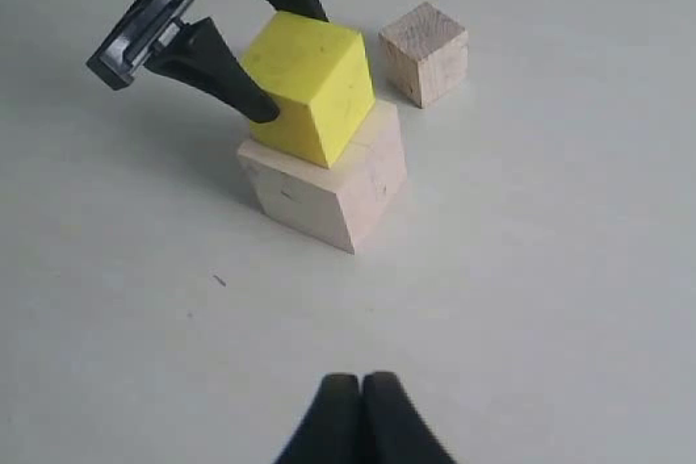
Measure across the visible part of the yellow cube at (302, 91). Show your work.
Physical size ≈ 8.3 cm
Endpoints: (281, 150), (328, 23)
Apparent size = √((328 - 281)² + (150 - 23)²) = 135 px
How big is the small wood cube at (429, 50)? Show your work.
Physical size ≈ 7.1 cm
Endpoints: (390, 77), (463, 28)
Apparent size = √((463 - 390)² + (77 - 28)²) = 88 px
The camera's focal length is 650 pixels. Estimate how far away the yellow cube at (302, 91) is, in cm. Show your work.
Depth = focal length × physical size / apparent size = 650 × 8.3 / 135 = 40.0 cm
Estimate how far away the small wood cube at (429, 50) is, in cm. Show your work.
Depth = focal length × physical size / apparent size = 650 × 7.1 / 88 = 52.4 cm
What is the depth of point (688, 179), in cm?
45.2
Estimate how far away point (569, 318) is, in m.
0.41
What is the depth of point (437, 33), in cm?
49.7
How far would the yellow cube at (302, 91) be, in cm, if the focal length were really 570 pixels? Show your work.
Depth = focal length × physical size / apparent size = 570 × 8.3 / 135 = 35.0 cm
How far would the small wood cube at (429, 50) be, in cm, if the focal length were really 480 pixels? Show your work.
Depth = focal length × physical size / apparent size = 480 × 7.1 / 88 = 38.7 cm
